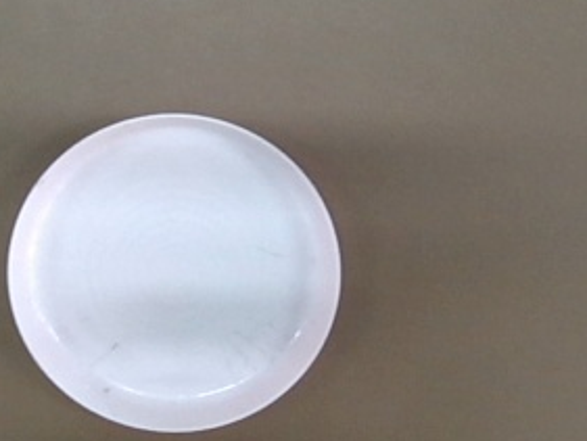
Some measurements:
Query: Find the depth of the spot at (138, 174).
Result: Around 17.6 inches
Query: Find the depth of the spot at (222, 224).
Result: Around 18.1 inches
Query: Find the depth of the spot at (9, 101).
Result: Around 17.1 inches
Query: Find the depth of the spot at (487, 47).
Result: Around 18.0 inches
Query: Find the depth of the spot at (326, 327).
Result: Around 18.7 inches
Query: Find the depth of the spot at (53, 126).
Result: Around 17.3 inches
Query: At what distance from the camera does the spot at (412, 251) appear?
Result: Around 18.8 inches
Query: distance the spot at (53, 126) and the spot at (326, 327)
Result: Around 7.6 inches
